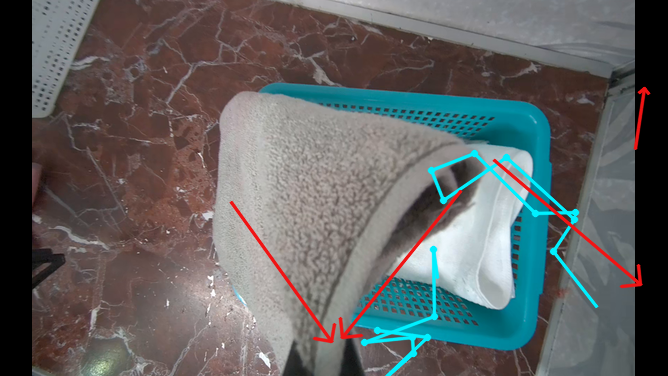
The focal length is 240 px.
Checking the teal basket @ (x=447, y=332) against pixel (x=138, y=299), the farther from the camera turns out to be pixel (x=138, y=299).
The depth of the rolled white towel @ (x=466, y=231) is 300 mm.
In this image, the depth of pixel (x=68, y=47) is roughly 382 mm.
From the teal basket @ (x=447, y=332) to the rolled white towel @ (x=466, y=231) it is 112 mm.
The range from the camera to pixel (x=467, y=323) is 298 mm.
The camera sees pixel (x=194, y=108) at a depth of 402 mm.
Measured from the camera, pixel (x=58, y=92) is 400 mm away.
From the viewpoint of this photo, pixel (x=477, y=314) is 309 mm away.
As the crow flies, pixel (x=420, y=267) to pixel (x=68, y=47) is 669 mm.
